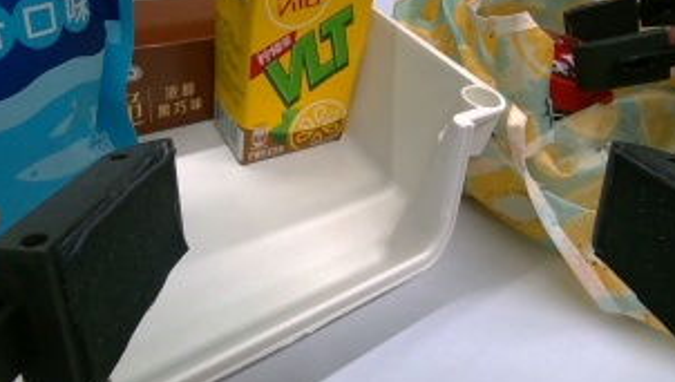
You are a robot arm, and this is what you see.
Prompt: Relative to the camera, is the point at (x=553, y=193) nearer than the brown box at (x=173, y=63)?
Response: yes

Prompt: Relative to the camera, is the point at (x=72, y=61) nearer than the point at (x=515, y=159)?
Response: yes

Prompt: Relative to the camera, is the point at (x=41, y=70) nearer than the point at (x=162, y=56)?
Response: yes

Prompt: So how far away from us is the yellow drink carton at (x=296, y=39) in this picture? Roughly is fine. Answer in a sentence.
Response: I'd estimate 222 mm.

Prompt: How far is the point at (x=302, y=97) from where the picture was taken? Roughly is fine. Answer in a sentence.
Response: It's 247 mm away.

